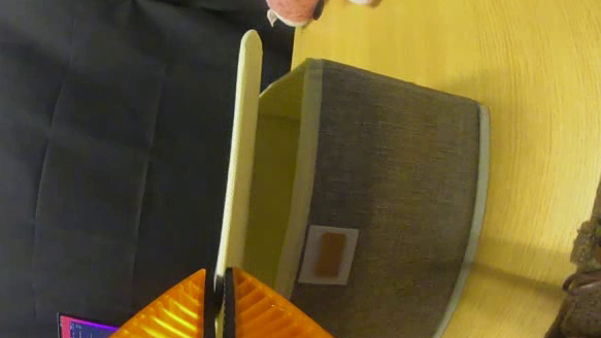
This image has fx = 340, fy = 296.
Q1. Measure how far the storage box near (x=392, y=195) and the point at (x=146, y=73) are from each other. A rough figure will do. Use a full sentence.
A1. The distance from the storage box near (x=392, y=195) to the point at (x=146, y=73) is 1062 millimetres.

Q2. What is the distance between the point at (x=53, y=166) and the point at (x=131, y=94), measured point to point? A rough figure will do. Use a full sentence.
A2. The Euclidean distance from the point at (x=53, y=166) to the point at (x=131, y=94) measures 391 millimetres.

